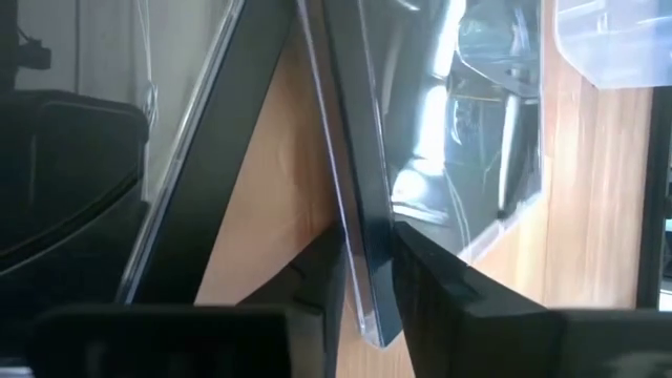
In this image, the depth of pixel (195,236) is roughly 7 centimetres.
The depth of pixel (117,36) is 6 centimetres.
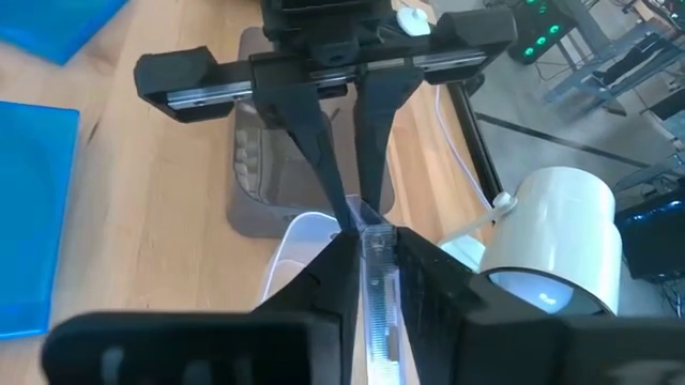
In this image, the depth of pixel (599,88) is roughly 273 centimetres.
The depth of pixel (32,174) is 25 centimetres.
